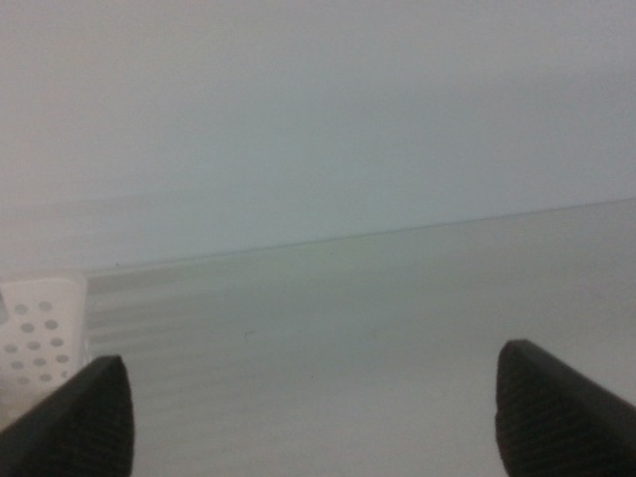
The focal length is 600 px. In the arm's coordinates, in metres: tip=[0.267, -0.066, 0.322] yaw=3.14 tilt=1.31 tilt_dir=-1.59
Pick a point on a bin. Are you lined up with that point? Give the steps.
Bin: at (3, 333)
Spot straight below the gripper: below the image
Error right in the image ≈ -0.198 m
Error up in the image ≈ 0.215 m
Image right, in the arm's axes = (cos(yaw), sin(yaw)) = (cos(3.14), sin(3.14)) = (-1.000, 0.002)
Image up, in the arm's axes = (-sin(yaw), cos(yaw)) = (-0.002, -1.000)
Move = error right · image right + error up · image up = -0.198 · (-1.000, 0.002) + 0.215 · (-0.002, -1.000) = (0.198, -0.215) m
New position = tip + move = (0.267, -0.066) + (0.198, -0.215) = (0.465, -0.281) m
Distance to move = √(0.198² + (-0.215)²) = 0.292 m
Lined up (within 0.02 m)? 0.292 ≥ 0.02, so no
